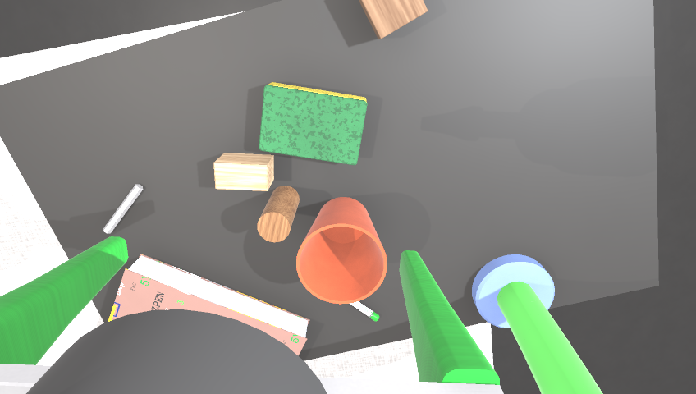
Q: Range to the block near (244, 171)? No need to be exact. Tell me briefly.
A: The scene depth at the block near (244, 171) is 0.42 m.
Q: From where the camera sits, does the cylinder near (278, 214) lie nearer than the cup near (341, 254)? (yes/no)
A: yes
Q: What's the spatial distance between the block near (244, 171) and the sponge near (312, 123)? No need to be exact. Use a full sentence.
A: The distance separating the block near (244, 171) and the sponge near (312, 123) is roughly 0.08 m.
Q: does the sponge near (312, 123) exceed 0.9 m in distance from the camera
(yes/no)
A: no
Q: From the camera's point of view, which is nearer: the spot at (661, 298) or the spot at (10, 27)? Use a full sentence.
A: In the comparison between the spot at (661, 298) and the spot at (10, 27), the closer to the camera is the spot at (10, 27).
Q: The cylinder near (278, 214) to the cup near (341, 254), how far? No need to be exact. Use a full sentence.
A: Measured in 3D, the distance from the cylinder near (278, 214) to the cup near (341, 254) is 0.10 m.
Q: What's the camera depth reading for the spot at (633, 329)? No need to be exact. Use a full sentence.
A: From the viewpoint of this photo, the spot at (633, 329) is 1.35 m away.
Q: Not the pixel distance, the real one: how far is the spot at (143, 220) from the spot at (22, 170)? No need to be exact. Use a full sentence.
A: The straight-line distance between the spot at (143, 220) and the spot at (22, 170) is 0.13 m.
